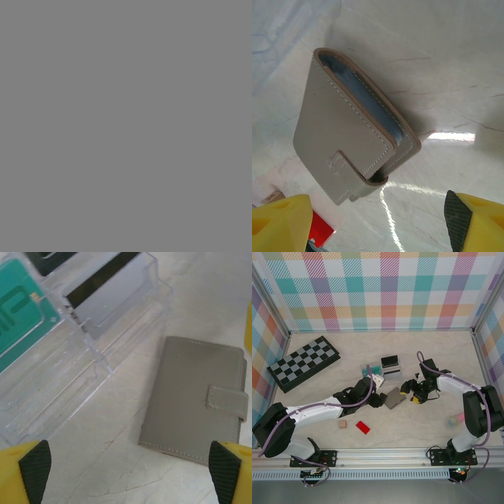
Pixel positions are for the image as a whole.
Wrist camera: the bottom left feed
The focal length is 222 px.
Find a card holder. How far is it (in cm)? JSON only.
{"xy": [195, 398], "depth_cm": 18.8}
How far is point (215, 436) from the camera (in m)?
0.175
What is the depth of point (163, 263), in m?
0.272
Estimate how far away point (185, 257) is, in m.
0.276
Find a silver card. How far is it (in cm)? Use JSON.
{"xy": [112, 287], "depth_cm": 19.3}
